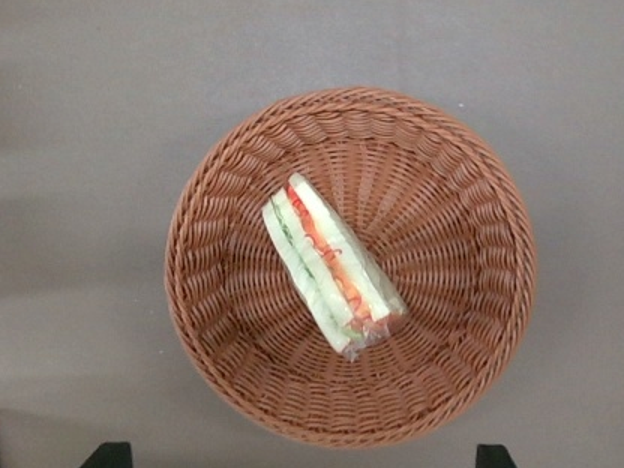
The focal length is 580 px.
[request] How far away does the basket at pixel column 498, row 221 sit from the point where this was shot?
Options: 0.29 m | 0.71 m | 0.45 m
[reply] 0.45 m
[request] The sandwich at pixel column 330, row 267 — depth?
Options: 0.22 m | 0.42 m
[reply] 0.42 m
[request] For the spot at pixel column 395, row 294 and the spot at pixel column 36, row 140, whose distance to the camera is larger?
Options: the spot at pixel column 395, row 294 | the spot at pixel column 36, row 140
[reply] the spot at pixel column 36, row 140
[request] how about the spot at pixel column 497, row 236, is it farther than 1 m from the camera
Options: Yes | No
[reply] No
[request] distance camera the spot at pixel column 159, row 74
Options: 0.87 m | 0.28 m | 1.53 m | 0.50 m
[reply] 0.50 m
